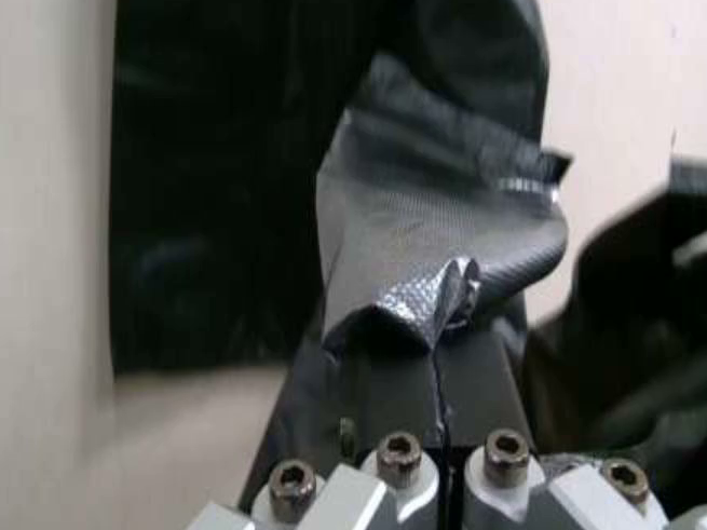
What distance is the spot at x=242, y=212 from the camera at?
36.8 centimeters
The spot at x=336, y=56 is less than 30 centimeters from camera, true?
no
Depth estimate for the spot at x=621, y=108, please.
51.4 centimeters
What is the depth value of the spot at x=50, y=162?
34.1 centimeters
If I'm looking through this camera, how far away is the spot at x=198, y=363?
38.6 centimeters
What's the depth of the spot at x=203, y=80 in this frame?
33.8 centimeters
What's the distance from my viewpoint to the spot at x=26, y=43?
32.5 centimeters
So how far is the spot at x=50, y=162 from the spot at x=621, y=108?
49.2 centimeters
